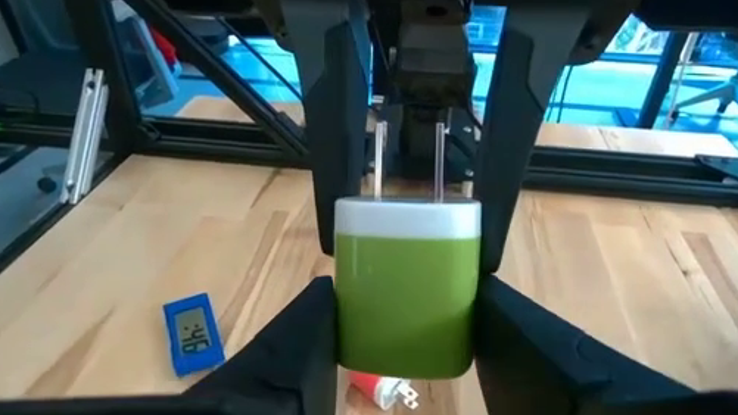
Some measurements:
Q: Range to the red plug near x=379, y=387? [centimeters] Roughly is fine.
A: 31 cm
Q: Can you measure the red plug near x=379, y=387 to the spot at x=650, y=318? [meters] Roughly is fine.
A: 0.24 m
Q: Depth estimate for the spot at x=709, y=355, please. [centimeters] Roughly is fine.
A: 36 cm
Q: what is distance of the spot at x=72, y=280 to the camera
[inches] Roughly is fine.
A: 16 in
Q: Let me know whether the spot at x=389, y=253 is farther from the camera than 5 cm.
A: yep
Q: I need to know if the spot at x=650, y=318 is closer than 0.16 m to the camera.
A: nope
